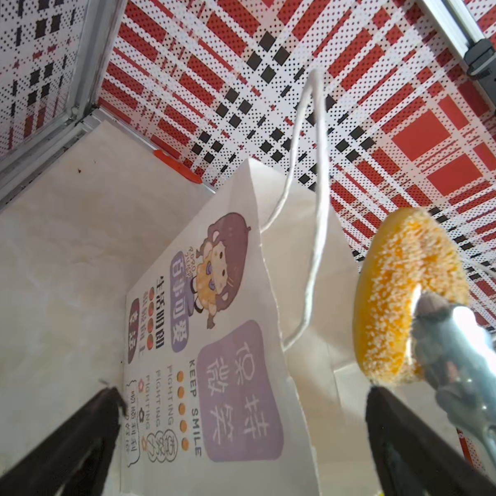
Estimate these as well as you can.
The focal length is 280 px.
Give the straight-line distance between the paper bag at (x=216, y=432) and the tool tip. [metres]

0.116 metres

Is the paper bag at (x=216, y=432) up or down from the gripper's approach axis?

down

